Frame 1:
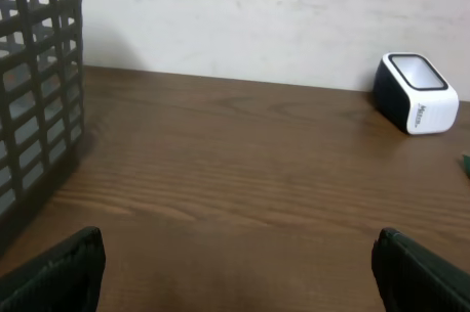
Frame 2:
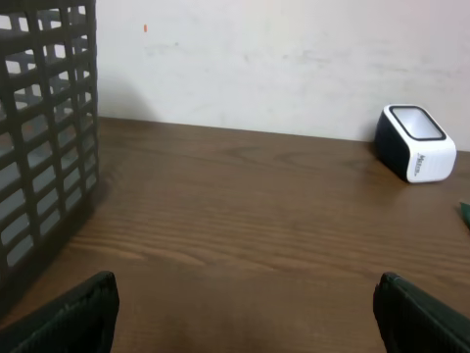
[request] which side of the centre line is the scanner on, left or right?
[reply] right
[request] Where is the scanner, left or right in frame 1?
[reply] right
